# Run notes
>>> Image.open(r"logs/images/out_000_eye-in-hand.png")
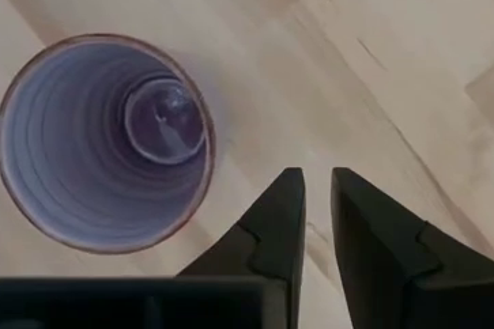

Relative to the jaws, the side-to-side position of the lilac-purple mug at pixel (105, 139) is 10.7 cm to the left.
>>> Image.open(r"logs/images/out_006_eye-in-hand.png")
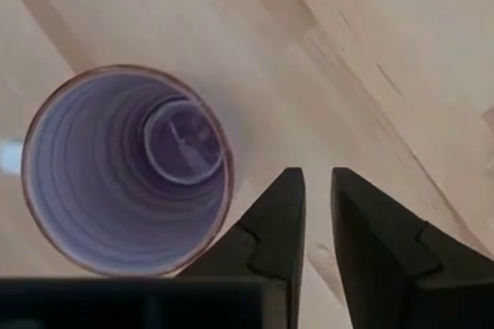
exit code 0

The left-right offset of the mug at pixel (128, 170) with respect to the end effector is 9.6 cm to the left.
